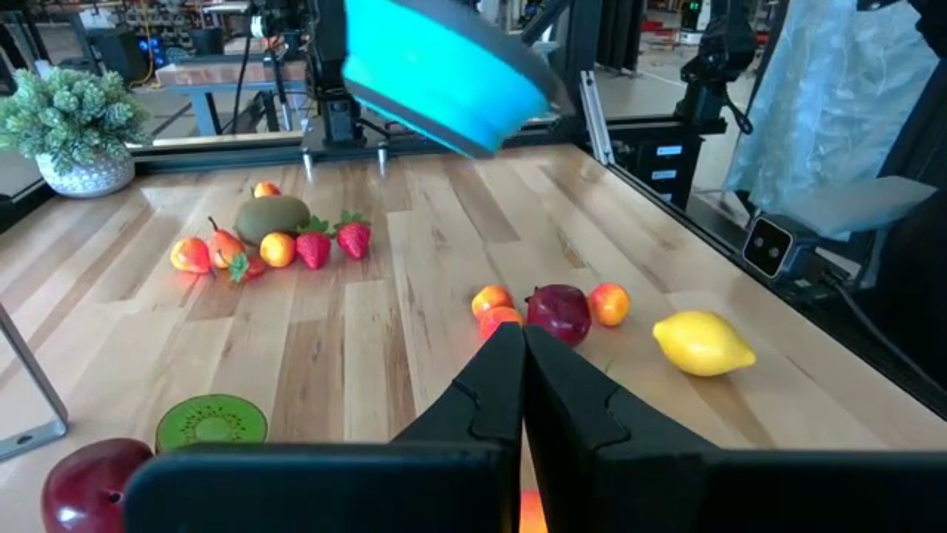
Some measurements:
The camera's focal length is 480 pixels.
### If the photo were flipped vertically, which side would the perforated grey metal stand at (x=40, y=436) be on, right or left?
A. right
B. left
B

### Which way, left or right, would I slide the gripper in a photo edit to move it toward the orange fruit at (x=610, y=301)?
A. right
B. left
A

